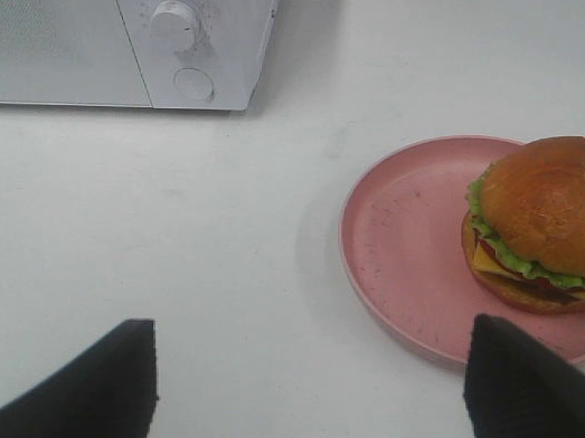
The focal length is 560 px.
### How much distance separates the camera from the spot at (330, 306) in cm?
40.8cm

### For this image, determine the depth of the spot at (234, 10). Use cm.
45.1cm

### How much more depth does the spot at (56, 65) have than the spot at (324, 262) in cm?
8.1cm

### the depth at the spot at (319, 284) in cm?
42.1cm

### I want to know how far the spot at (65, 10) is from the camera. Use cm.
46.9cm

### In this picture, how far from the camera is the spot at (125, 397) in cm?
10.2cm

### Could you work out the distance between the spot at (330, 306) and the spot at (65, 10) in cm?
32.5cm

